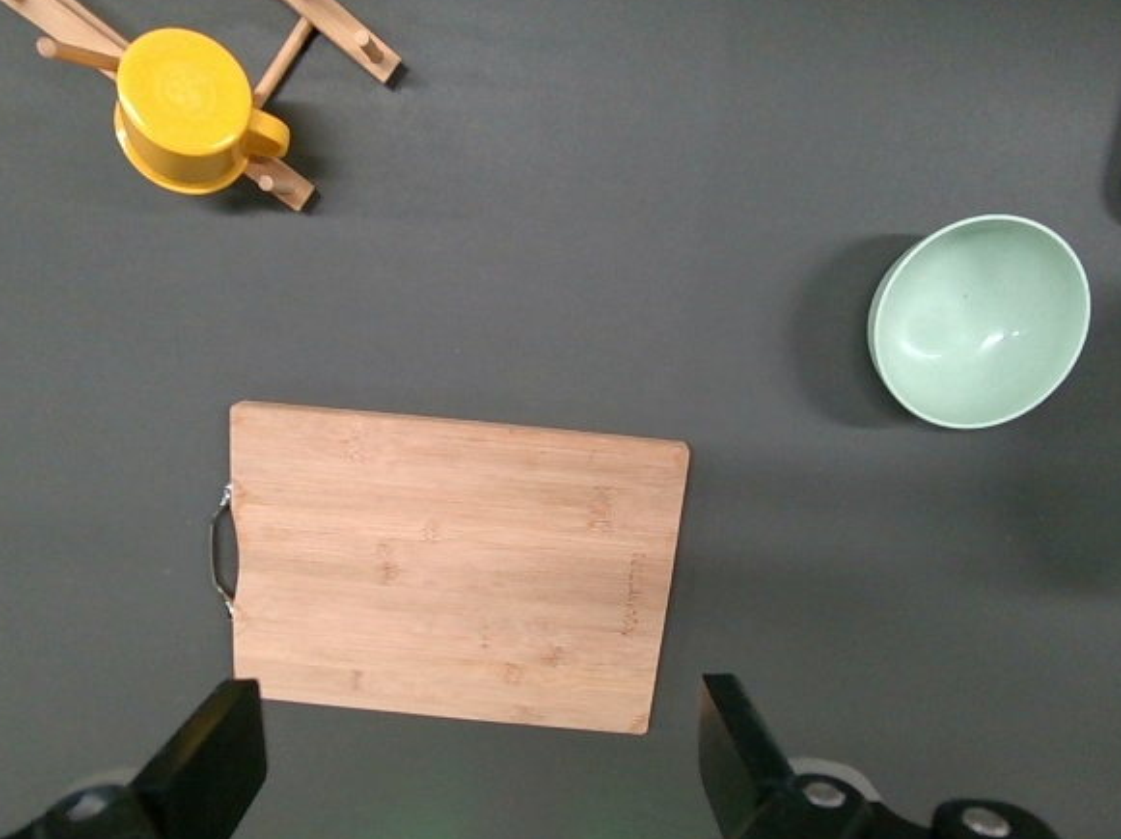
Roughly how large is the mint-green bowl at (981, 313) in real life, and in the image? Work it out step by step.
Physical size ≈ 12.8 cm
Opposite edges: (909, 249), (1050, 390)
Size in the image = sqrt((1050 - 909)^2 + (390 - 249)^2) = 199 px
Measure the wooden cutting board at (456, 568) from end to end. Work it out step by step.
Physical size ≈ 32.6 cm
Opposite edges: (240, 549), (669, 588)
Size in the image = sqrt((669 - 240)^2 + (588 - 549)^2) = 431 px
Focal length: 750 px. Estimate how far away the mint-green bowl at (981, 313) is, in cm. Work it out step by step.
Distance from the camera = focal length * physical size / size in the image = 750 * 12.8 / 199 = 48.2 cm
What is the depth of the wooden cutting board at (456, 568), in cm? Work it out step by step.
Distance from the camera = focal length * physical size / size in the image = 750 * 32.6 / 431 = 56.7 cm
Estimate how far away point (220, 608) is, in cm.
59.0
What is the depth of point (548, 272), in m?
0.522
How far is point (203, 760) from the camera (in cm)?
12.4
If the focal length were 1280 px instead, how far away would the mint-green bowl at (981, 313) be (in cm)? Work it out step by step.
Distance from the camera = focal length * physical size / size in the image = 1280 * 12.8 / 199 = 82.3 cm
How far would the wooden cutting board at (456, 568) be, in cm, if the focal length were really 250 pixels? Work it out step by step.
Distance from the camera = focal length * physical size / size in the image = 250 * 32.6 / 431 = 18.9 cm
